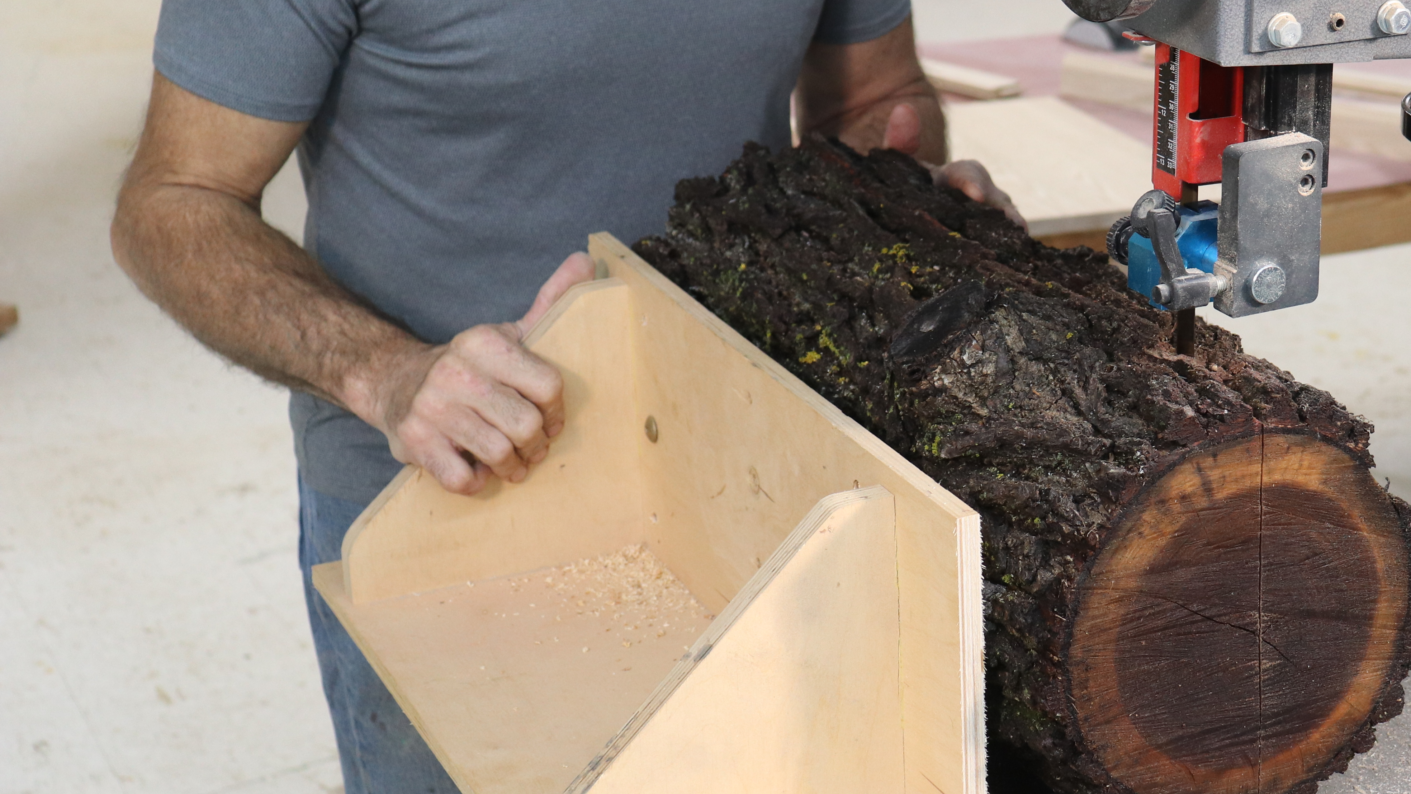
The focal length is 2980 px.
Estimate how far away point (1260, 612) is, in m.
1.888
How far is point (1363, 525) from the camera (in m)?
1.903
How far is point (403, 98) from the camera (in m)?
2.543
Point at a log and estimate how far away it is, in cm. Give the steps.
Location: (1087, 482)
Opposite edges: (745, 153), (1364, 746)
Size in pixels = sqrt((1364 - 745)^2 + (746 - 153)^2) = 857 px
True size ≈ 54.9 cm
Depth = focal length * true size / size in pixels = 2980 * 54.9 / 857 = 190.9 cm
